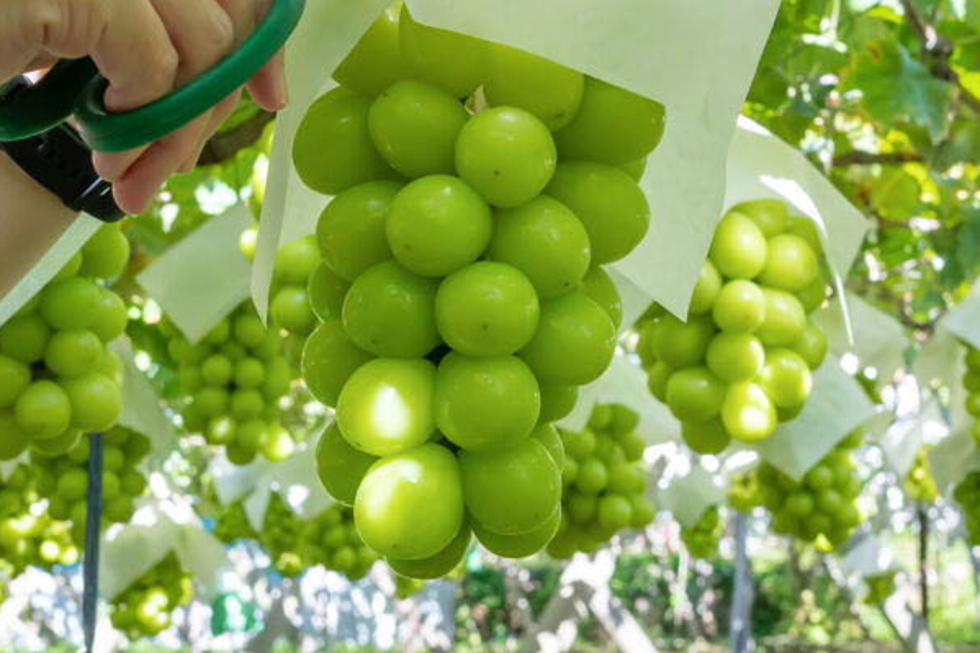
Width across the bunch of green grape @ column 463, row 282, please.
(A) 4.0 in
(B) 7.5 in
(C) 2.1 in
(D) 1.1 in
A

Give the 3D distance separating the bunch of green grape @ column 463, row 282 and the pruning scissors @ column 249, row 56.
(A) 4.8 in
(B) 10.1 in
A

